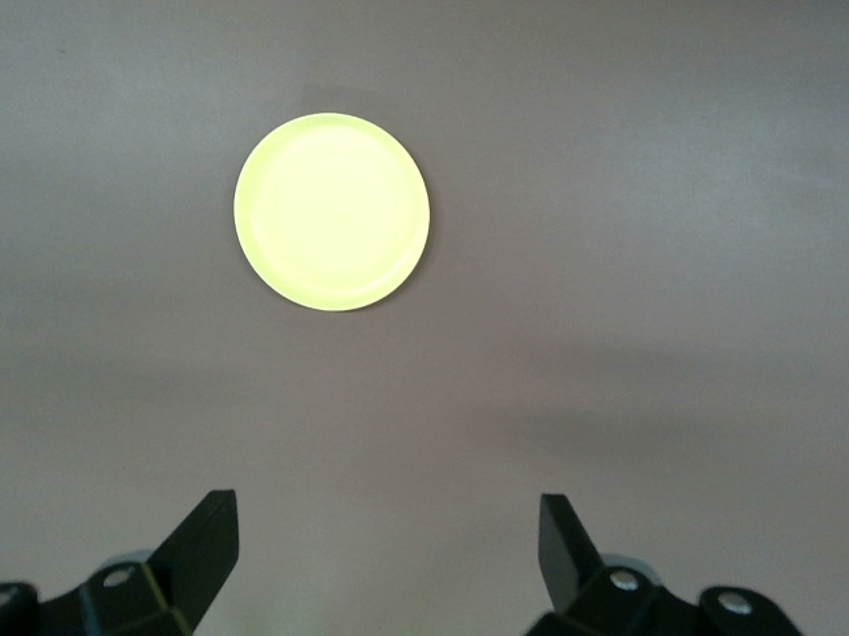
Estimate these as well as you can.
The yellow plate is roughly 186 mm across.
